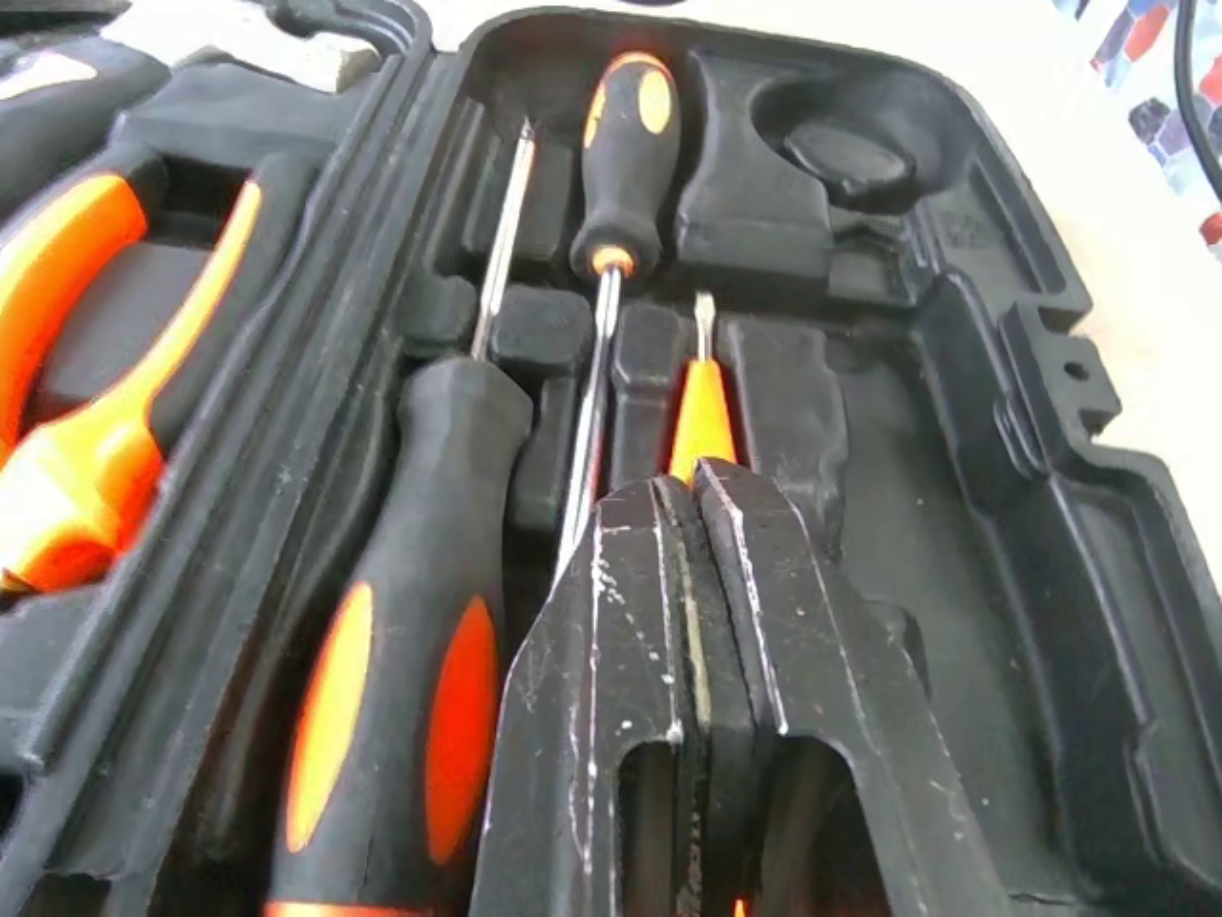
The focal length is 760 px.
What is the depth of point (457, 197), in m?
0.160
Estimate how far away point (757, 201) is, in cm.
16.9
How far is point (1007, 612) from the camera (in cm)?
13.0
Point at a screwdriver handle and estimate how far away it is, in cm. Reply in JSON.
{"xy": [631, 144], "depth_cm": 17.3}
